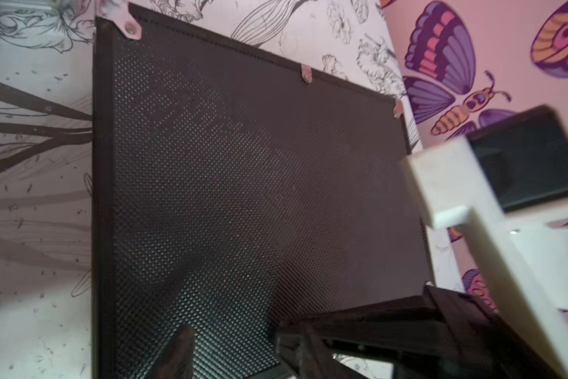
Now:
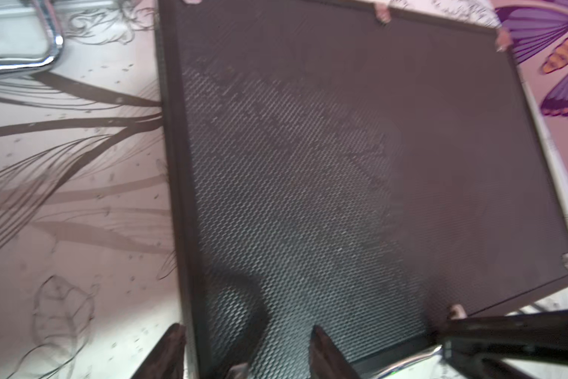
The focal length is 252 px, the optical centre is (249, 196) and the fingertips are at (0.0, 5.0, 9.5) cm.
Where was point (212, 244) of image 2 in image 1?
[128, 264]
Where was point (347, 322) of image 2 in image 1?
[246, 341]
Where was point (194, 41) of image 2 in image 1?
[129, 74]
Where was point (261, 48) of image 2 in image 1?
[195, 90]
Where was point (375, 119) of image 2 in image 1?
[291, 164]
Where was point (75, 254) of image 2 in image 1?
out of view
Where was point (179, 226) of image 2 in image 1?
[97, 239]
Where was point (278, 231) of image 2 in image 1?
[193, 258]
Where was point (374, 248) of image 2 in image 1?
[278, 275]
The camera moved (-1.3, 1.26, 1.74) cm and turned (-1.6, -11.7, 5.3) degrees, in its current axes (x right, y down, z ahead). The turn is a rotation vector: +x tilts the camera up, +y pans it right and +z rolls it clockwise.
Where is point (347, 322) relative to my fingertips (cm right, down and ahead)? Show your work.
Match in image 1: (246, 341)
Lens distortion: small
With the camera's turn undone = (246, 341) rotated by (1.6, 11.7, -5.3) degrees = (311, 332)
Disparity in x = 311 − 347 = -36 px
Pixels from centre = 311 − 249 = 62 px
Depth = (focal length × move right − pixels from centre × move ahead) / disparity = (252 × (-1.3) − 62 × 1.74) / (-36) = (-327.6 − 107.88) / (-36) = -435.48 / (-36) = 12.1 cm
Right of the camera ≈ 4.7 cm
Down from the camera ≈ 5.7 cm
Offset = (right, down, depth) − fingertips = (4.7, 5.7, 12.1) − (0.0, 5.0, 9.5) = (4.7, 0.7, 2.6) cm
Between the fingers? no
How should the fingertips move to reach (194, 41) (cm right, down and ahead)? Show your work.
Match in image 1: (129, 74)
Lens distortion: small
With the camera's turn undone = (129, 74) rotated by (1.6, 11.7, -5.3) degrees = (176, 83)
Disparity in y = 83 − 41 = 42 px
Pixels from centre = 83 − 196 = -113 px
Depth = (focal length × move down − pixels from centre × move ahead) / disparity = (252 × 1.26 − (-113) × 1.74) / 42 = (317.52 − (-196.62)) / 42 = 514.14 / 42 = 12.2 cm
Right of the camera ≈ -2.7 cm
Down from the camera ≈ -7.0 cm
Offset = (right, down, depth) − fingertips = (-2.7, -7.0, 12.2) − (0.0, 5.0, 9.5) = (-2.7, -12.0, 2.7) cm
Between the fingers? no
